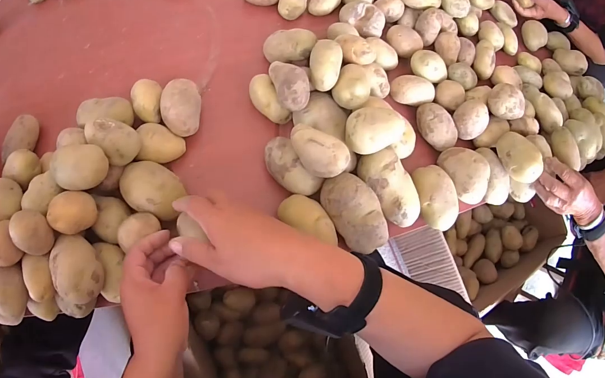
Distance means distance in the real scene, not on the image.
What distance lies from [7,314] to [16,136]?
244 millimetres

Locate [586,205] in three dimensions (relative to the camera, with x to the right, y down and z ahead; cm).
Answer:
(45.6, 3.5, 41.0)

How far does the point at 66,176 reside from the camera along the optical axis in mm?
306

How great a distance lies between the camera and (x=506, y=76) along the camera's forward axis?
1.718ft

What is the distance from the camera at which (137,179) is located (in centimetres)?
36.2

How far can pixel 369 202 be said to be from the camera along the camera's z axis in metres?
0.406

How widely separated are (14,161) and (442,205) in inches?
21.83

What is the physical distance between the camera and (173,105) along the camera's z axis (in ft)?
1.292

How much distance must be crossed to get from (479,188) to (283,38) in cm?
34.0

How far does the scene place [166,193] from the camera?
369mm

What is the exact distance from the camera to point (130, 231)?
13.39 inches

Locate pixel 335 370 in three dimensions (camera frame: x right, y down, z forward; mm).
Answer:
(78, 379, 652)

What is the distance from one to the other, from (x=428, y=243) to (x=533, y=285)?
0.592m

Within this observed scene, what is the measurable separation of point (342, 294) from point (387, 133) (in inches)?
7.97

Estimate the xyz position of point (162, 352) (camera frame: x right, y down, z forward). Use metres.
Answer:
(-0.120, 0.149, 0.267)

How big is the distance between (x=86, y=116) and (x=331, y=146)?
310 mm

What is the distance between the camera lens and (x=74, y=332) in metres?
0.498

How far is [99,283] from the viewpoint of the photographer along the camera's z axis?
12.57 inches
